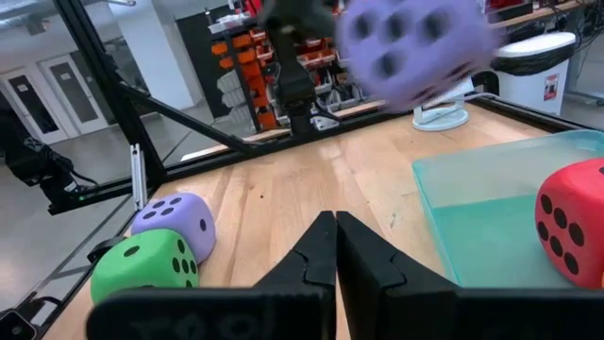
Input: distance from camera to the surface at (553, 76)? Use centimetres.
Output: 177.2 cm.
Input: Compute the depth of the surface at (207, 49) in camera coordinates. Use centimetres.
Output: 340.6 cm.
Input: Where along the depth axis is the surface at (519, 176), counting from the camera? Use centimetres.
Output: 33.6 cm.
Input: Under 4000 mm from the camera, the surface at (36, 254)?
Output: Yes.
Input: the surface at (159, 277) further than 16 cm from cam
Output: Yes.
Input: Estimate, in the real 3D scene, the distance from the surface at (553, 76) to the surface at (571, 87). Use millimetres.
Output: 594 mm.
